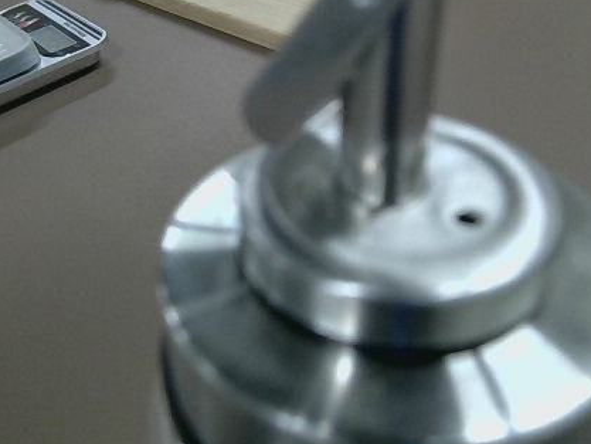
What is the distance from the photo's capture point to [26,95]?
0.481 m

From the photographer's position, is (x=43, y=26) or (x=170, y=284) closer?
(x=170, y=284)

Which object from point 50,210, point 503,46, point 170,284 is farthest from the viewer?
point 503,46

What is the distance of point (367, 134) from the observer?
0.402 ft

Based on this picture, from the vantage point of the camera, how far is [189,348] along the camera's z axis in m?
0.130

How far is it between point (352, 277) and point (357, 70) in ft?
0.122

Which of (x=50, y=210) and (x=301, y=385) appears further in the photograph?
(x=50, y=210)

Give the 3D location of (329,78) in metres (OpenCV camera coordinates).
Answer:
(0.006, -0.024, 0.110)

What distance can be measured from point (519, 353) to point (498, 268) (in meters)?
0.018

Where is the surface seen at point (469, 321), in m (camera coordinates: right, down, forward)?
(0.032, 0.018, 0.120)

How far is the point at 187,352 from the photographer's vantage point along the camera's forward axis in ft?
0.425

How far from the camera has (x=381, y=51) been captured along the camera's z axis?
0.364 ft

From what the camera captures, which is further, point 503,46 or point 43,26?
point 43,26

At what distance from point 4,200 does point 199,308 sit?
290 millimetres

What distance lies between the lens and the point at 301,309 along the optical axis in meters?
0.125

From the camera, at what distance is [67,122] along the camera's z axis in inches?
17.38

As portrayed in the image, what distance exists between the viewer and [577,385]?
0.126 meters

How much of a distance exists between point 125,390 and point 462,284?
0.189 metres

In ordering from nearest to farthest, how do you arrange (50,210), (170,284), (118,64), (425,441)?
(425,441) → (170,284) → (50,210) → (118,64)

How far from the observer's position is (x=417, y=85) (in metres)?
0.116

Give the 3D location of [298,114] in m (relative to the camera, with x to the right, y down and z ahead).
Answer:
(0.001, -0.019, 0.116)

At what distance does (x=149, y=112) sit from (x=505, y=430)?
360mm

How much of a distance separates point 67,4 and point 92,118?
23.1 cm
